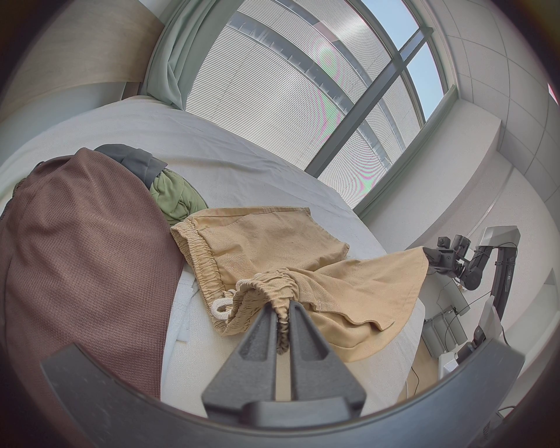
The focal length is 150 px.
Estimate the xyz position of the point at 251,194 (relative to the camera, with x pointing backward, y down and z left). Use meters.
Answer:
(-0.432, -0.089, 0.082)

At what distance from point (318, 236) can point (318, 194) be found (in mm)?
579

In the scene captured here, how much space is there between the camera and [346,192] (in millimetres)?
1805

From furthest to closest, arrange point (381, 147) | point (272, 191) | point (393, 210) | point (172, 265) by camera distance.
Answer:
point (393, 210) → point (381, 147) → point (272, 191) → point (172, 265)

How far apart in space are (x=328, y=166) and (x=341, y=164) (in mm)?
167

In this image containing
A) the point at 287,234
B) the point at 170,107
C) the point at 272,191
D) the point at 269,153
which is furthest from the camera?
the point at 269,153

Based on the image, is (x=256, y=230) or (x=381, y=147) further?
(x=381, y=147)

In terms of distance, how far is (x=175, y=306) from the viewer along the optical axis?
0.132 m

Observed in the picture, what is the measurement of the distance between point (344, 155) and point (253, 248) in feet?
5.177

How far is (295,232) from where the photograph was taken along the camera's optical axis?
1.331 feet

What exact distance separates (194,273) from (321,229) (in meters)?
0.436

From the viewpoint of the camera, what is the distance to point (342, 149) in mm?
1371

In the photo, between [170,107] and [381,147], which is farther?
[381,147]

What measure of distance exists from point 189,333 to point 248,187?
396 millimetres

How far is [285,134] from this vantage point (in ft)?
3.853

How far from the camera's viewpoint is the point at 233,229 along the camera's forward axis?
0.278 meters

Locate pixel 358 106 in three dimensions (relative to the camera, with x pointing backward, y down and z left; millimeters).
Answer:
(-1107, -1131, -752)

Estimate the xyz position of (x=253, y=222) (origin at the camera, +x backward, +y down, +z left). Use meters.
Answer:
(-0.313, -0.005, 0.054)

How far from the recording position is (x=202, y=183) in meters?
0.330

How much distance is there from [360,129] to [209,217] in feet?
5.456

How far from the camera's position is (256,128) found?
106.7 centimetres

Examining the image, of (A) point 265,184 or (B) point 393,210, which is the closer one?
(A) point 265,184

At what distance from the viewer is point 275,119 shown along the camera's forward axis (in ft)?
3.457
